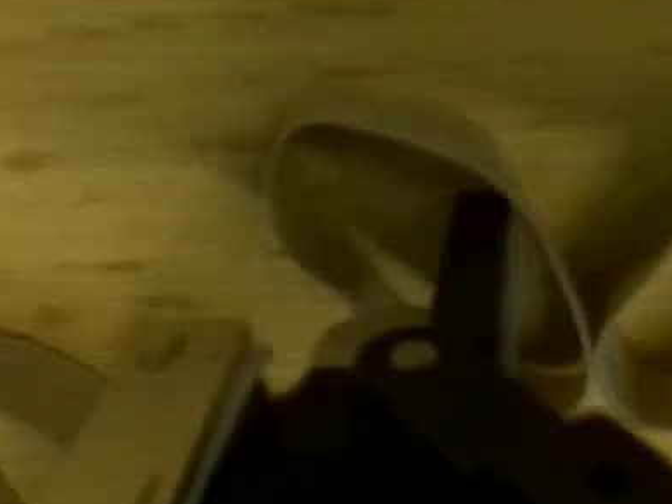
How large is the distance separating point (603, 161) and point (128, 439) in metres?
0.070

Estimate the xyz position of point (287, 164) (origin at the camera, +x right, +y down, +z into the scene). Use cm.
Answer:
(-0.6, -1.1, 16.9)

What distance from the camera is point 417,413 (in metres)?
0.109

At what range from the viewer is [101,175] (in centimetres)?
17.8

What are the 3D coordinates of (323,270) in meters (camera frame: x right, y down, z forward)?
(-0.001, 0.002, 0.173)

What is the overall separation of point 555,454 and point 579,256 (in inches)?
2.69

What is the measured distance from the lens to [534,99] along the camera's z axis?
155 mm

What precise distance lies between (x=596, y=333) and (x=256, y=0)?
0.061 m

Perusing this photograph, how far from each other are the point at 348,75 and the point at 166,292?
43mm

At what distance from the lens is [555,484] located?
0.311 feet

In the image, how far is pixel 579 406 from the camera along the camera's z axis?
0.543 feet

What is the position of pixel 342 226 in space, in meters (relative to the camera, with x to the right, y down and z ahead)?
(0.001, -0.003, 0.172)

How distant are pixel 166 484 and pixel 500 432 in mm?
27

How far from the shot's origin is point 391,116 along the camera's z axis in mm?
161

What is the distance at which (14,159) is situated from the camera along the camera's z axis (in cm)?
18.1

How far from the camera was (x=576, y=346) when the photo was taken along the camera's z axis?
16.6 cm

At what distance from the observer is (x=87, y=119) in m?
0.175
